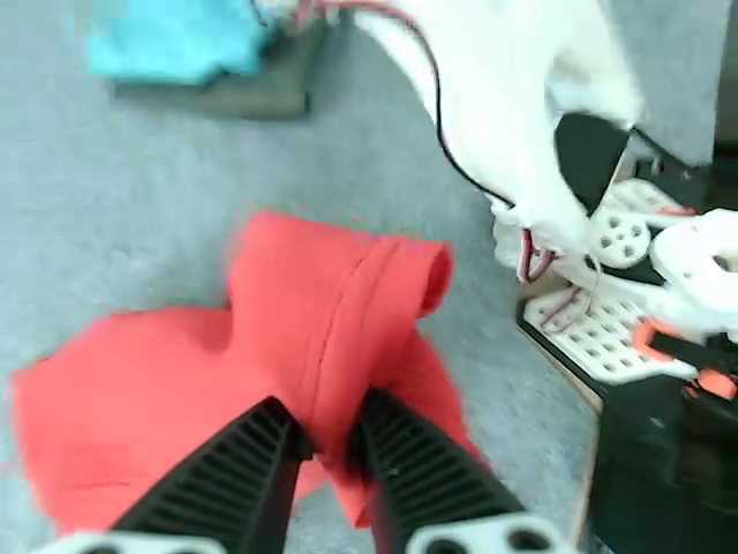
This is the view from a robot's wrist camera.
> When you look at this photo, can you tell me which of the two, the spot at [306, 98] or the spot at [47, 59], is positioned farther away from the camera that took it?
The spot at [47, 59]
> When you look at this photo, can you tell me which of the two, the spot at [306, 211] or the spot at [24, 180], is positioned farther away from the camera that took it?
The spot at [24, 180]
> Compute the depth of the spot at [93, 314] in camera coordinates.
359 mm
> For this image, is the spot at [126, 297] less than 720 mm away from the camera? Answer yes or no.
Yes
> Say whether the spot at [315, 23] is located less than 220 mm from the camera that shot this. Answer yes or no.
No
> Could you tell me how far apart the spot at [126, 297] and the spot at [93, 314] really are?
26 mm
> Compute the norm of the vector from the spot at [306, 211] to the spot at [47, 59].
250 mm
